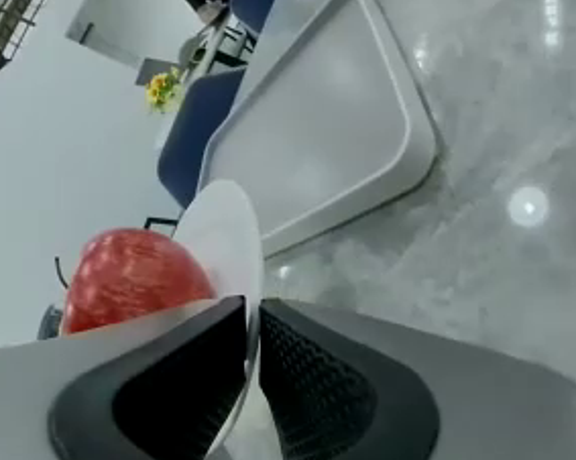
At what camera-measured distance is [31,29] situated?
2.853 metres

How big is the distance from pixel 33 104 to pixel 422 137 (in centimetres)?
327.2

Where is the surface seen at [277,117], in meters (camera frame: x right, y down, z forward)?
(-0.011, -0.137, 0.359)

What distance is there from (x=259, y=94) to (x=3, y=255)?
3.180 meters

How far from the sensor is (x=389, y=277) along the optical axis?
19.6 cm

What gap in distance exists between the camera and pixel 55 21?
2.708 metres

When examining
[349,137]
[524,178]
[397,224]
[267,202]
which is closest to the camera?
[524,178]

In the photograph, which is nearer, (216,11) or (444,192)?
(444,192)

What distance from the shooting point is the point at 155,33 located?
426.5 cm

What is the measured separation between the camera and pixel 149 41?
13.919ft

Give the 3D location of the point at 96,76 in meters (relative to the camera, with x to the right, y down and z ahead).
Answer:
(-1.854, -1.416, 2.370)

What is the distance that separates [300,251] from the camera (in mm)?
278

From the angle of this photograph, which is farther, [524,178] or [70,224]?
[70,224]

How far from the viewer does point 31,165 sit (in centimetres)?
222.9

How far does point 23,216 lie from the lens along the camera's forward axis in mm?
2278

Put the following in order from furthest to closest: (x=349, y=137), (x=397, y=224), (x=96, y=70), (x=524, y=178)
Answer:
1. (x=96, y=70)
2. (x=349, y=137)
3. (x=397, y=224)
4. (x=524, y=178)

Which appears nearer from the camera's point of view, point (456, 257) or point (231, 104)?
point (456, 257)

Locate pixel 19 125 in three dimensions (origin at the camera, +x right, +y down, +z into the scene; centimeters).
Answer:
(-245.6, -83.5, 208.9)

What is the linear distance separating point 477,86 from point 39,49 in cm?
346.7

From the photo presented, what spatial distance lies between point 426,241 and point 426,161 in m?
0.047

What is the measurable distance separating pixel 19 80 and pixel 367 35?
3.305 meters

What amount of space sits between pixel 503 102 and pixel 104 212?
315.2cm

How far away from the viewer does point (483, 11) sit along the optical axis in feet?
0.534
